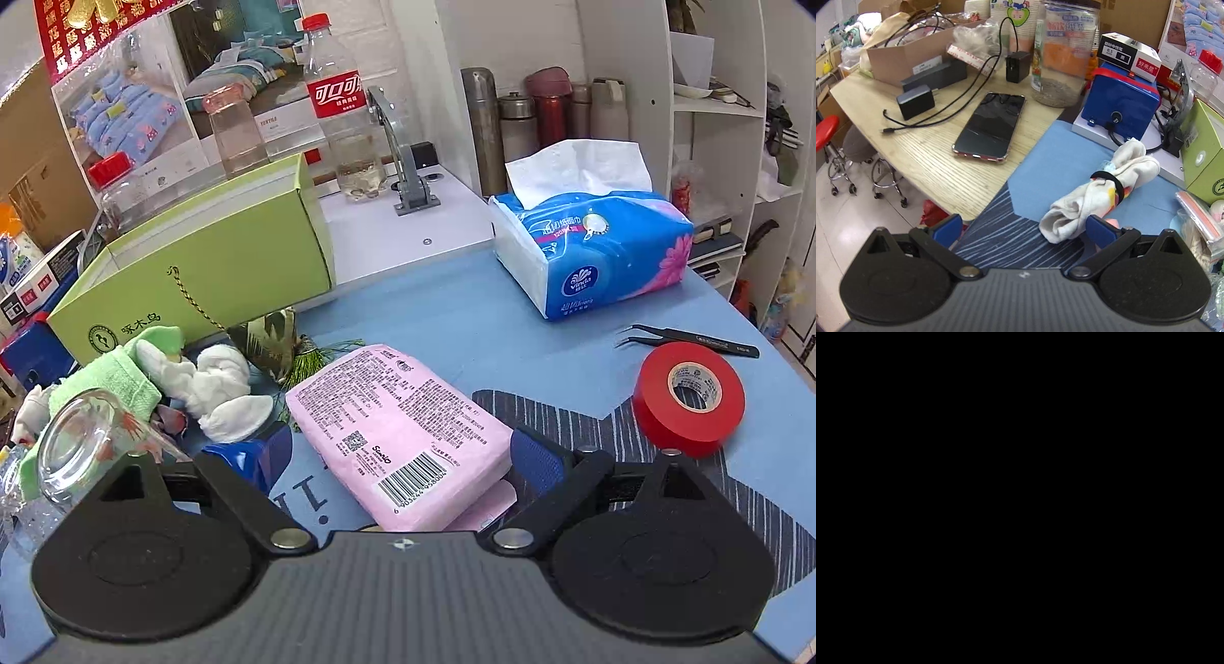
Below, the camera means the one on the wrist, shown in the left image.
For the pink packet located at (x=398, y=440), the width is 7cm.
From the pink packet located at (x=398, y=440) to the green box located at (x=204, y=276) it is 21cm.
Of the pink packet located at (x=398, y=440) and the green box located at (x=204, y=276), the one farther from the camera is the green box.
